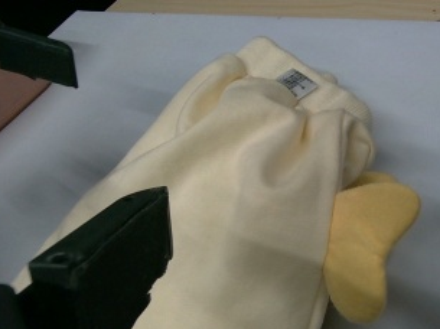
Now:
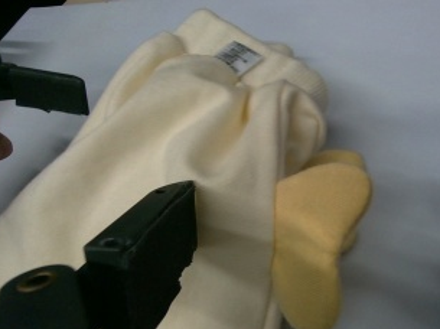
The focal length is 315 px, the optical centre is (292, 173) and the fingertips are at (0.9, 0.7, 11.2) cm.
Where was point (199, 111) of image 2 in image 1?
[269, 128]
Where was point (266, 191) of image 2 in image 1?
[326, 200]
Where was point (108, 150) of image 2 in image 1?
[188, 154]
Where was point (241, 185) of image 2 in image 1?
[306, 193]
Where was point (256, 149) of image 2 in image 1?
[321, 165]
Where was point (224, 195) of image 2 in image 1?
[289, 201]
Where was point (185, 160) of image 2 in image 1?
[259, 168]
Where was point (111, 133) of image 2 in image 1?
[193, 139]
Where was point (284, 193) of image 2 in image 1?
[342, 203]
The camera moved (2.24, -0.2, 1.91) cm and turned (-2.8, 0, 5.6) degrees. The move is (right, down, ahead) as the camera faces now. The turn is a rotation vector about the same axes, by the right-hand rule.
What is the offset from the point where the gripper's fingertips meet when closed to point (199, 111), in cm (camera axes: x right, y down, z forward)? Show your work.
Match in image 1: (269, 128)
Lens distortion: small
Corrected for the turn = (269, 128) rotated by (2.8, 0, -5.6) degrees = (264, 115)
Shift in x = 264 - 199 = 65 px
Pixels from centre = 264 - 292 = -28 px
Depth = (focal length × move right - pixels from centre × move ahead) / shift = (315 × 2.24 - (-28) × 1.91) / 65 = (705.6 - (-53.48)) / 65 = 759.08 / 65 = 11.7 cm
Right of the camera = (x - centre x) × depth / focal length = (199 - 292) × 11.7 / 315 = -3.5 cm
Down from the camera = (y - centre y) × depth / focal length = (111 - 173) × 11.7 / 315 = -2.3 cm
From the fingertips = (right, down, depth) - fingertips = (-3.5, -2.3, 11.7) - (0.9, 0.7, 11.2) = (-4.4, -3.0, 0.5) cm
Between the fingers? no
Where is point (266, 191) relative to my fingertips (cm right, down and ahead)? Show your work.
Match in image 1: (326, 200)
Lens distortion: small
Corrected for the turn = (326, 200) rotated by (2.8, 0, -5.6) degrees = (328, 181)
Shift in x = 328 - 266 = 62 px
Pixels from centre = 328 - 292 = 36 px
Depth = (focal length × move right - pixels from centre × move ahead) / shift = (315 × 2.24 - 36 × 1.91) / 62 = (705.6 - 68.76) / 62 = 636.84 / 62 = 10.3 cm
Right of the camera = (x - centre x) × depth / focal length = (266 - 292) × 10.3 / 315 = -0.9 cm
Down from the camera = (y - centre y) × depth / focal length = (191 - 173) × 10.3 / 315 = 0.6 cm
From the fingertips = (right, down, depth) - fingertips = (-0.9, 0.6, 10.3) - (0.9, 0.7, 11.2) = (-1.8, -0.1, -0.9) cm
Between the fingers? yes
